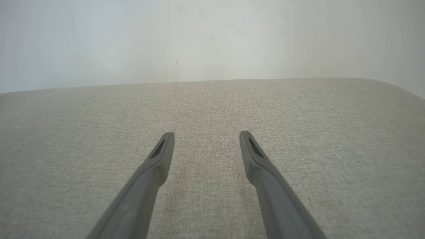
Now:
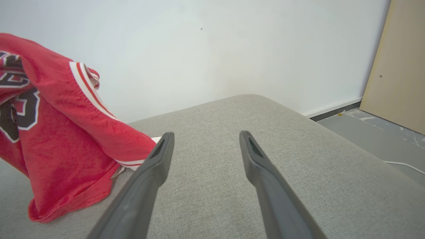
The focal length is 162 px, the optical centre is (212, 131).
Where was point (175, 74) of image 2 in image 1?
[274, 28]
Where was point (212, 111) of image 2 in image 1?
[337, 91]
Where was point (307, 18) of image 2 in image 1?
out of view
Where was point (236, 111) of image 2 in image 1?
[385, 102]
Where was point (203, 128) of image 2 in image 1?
[337, 115]
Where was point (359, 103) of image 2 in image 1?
out of view
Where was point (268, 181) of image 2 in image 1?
on the gripper
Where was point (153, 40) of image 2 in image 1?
out of view
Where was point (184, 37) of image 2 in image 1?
out of view
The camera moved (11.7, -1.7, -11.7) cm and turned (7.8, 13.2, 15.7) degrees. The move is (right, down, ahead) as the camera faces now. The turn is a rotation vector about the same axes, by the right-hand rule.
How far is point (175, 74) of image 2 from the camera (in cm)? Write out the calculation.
Match in image 1: (274, 28)
Lens distortion: small
With the camera's turn undone = (274, 28) rotated by (-7.8, -13.2, -15.7) degrees = (208, 53)
Shift in x = 208 - 175 = 33 px
Pixels from centre = 208 - 212 = -4 px
Depth = (focal length · move right - pixels from centre · move ahead) / shift = (162 · 11.7 - (-4) · (-11.7)) / 33 = (1895.4 - 46.8) / 33 = 1848.6 / 33 = 56.0 cm
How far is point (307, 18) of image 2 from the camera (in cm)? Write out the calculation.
Match in image 1: out of view, so can't triangulate
Estimated depth ≈ 59.3 cm
